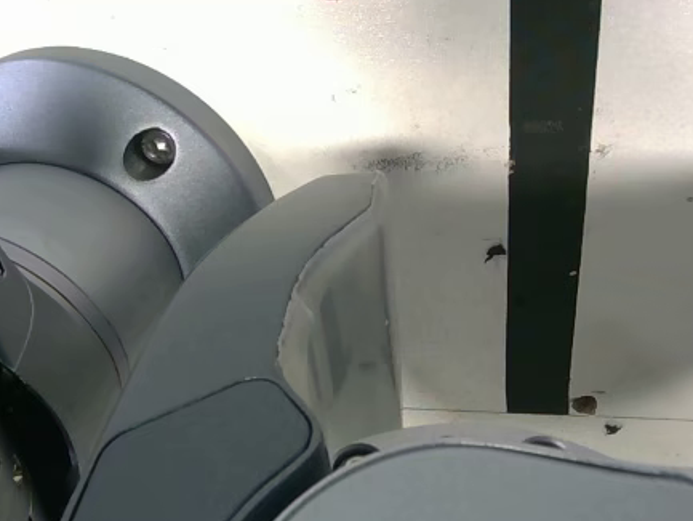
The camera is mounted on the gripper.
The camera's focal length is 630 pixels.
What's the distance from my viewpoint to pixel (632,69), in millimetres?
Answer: 140
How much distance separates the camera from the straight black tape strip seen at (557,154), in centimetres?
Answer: 15.5
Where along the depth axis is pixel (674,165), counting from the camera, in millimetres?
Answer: 151
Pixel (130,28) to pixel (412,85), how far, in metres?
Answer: 0.072
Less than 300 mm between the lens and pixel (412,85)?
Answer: yes
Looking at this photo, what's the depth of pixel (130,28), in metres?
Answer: 0.157
